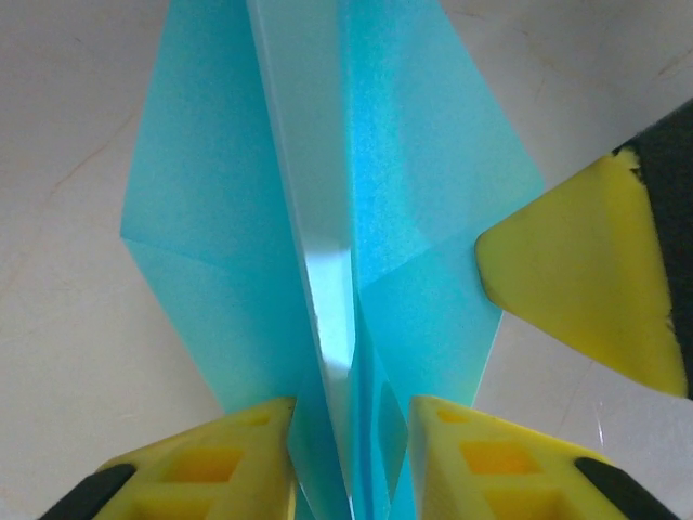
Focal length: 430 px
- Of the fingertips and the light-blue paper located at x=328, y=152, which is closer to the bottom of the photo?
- the fingertips
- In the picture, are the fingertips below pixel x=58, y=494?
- no
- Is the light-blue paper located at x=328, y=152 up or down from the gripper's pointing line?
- up
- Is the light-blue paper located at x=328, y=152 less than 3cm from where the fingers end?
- no
